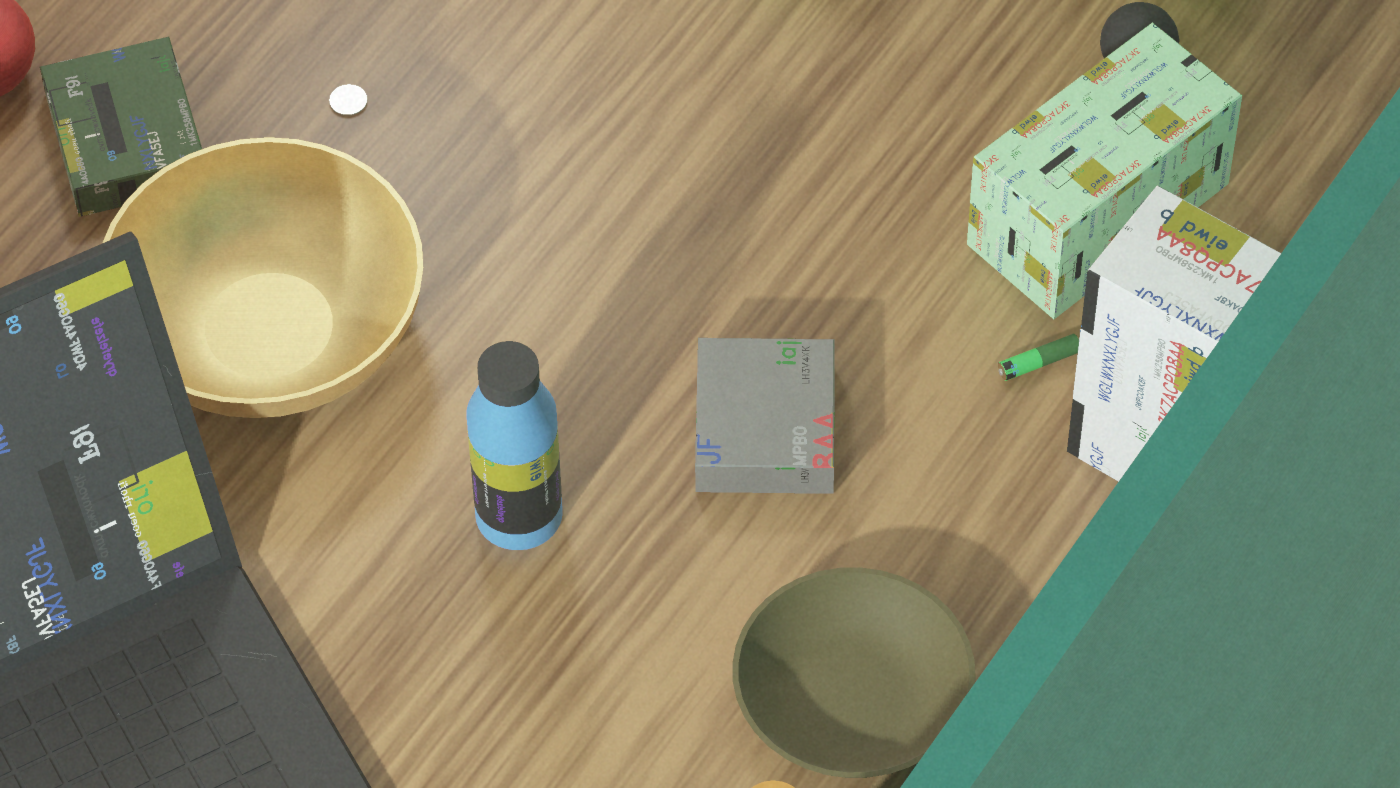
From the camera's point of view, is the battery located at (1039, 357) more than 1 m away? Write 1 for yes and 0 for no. 1
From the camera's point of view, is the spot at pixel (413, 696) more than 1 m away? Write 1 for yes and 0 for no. 1
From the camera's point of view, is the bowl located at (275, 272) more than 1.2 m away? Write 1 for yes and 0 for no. 1
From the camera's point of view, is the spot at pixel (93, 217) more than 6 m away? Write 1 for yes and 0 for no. 0
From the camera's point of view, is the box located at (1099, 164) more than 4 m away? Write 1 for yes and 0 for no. 0
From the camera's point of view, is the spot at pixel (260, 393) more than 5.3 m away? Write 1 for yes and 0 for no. 0
